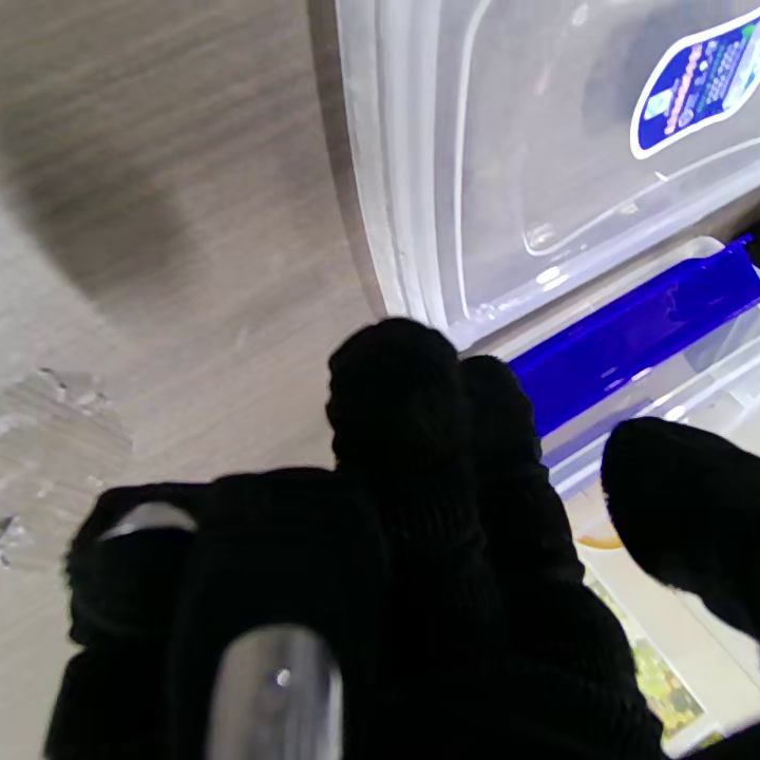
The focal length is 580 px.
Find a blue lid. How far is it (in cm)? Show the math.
Position in the image: (705, 291)
Edge pixels: (620, 296), (661, 362)
Size in pixels = sqrt((661 - 620)^2 + (362 - 296)^2) = 78 px
Real size: about 3.4 cm
Distance from the camera = focal length * real size / size in pixels = 580 * 3.4 / 78 = 25.3 cm
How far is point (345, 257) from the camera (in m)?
0.16
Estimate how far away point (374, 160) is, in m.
0.13
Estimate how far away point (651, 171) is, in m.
0.21
